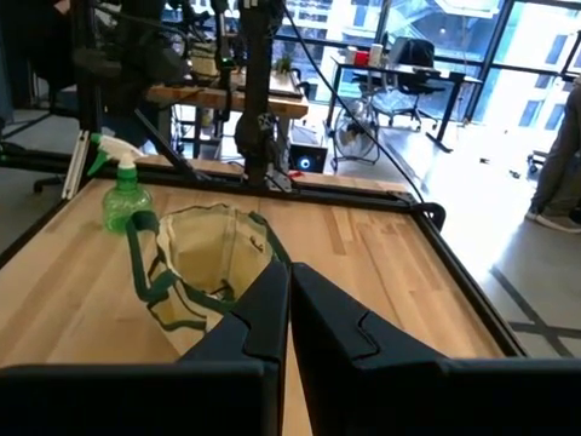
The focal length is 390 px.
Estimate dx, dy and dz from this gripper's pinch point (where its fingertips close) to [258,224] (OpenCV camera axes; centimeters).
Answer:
(-4.1, -1.0, 37.0)

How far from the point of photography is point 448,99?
13.746 ft

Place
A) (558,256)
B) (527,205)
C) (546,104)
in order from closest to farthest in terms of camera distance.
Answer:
1. (558,256)
2. (527,205)
3. (546,104)

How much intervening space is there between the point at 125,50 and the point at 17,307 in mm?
374

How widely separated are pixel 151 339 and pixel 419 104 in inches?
168.25

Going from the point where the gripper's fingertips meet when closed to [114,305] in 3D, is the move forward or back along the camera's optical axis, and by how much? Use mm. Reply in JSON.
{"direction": "forward", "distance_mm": 405}

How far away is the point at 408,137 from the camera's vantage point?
15.483 feet

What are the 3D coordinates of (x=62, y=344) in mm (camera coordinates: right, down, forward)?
(-271, 151, 445)

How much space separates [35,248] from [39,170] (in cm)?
33.8

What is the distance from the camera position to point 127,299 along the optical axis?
1.735ft

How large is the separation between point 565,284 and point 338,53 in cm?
271.5

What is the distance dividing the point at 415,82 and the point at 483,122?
1107mm

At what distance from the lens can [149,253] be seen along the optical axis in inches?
17.06

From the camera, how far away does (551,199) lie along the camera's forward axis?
9.855 feet

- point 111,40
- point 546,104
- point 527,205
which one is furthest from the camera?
point 546,104

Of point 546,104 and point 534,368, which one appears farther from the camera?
point 546,104

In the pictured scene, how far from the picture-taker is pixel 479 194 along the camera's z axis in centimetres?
346.1

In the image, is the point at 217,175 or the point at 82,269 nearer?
the point at 82,269

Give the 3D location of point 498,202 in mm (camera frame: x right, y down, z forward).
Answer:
(1691, -124, 3352)

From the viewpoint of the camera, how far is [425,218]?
87.3 cm

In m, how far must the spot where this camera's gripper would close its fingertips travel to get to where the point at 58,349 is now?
0.45

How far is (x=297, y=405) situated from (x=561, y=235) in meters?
3.21

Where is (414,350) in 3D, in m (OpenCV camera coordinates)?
(0.019, 0.021, 0.064)

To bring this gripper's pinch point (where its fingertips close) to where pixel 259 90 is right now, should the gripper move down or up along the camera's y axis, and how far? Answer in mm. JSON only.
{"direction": "up", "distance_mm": 268}

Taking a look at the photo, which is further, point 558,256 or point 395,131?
point 395,131

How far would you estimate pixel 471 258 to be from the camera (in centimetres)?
249.6

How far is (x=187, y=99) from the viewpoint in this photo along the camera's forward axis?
5.441 feet
